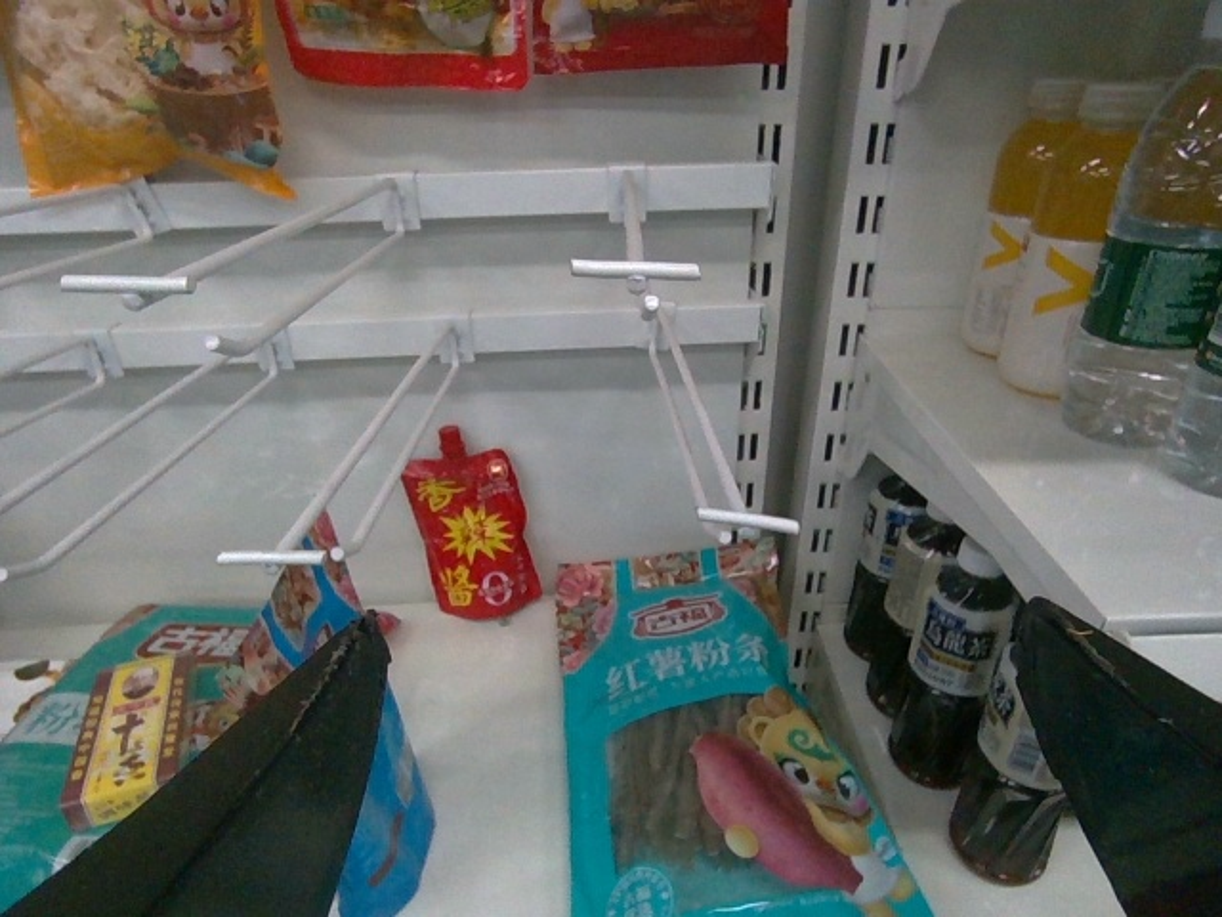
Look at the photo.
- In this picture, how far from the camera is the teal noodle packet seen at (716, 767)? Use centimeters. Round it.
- about 48 centimeters
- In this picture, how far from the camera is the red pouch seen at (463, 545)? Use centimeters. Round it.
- about 66 centimeters
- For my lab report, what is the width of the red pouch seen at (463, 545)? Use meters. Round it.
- about 0.09 meters
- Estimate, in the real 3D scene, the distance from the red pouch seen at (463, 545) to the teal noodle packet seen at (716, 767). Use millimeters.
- about 292 millimeters
